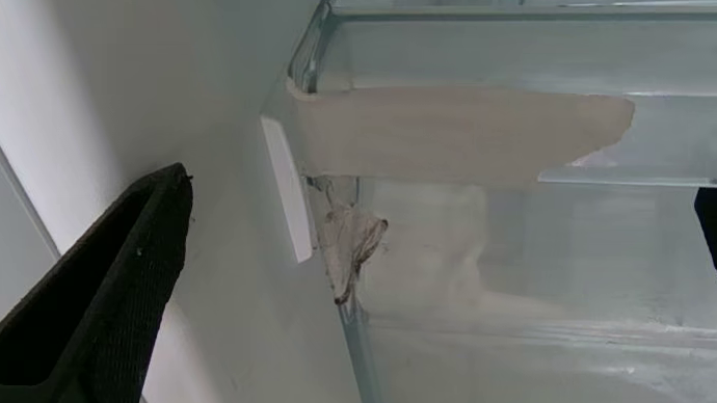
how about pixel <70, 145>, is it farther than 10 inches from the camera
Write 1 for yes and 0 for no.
0
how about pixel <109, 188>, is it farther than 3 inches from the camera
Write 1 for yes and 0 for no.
1
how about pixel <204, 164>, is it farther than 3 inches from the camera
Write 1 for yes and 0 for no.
1
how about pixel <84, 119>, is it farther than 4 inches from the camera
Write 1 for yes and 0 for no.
1
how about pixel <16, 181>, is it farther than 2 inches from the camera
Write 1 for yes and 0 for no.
1
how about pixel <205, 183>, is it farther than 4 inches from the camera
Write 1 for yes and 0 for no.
1
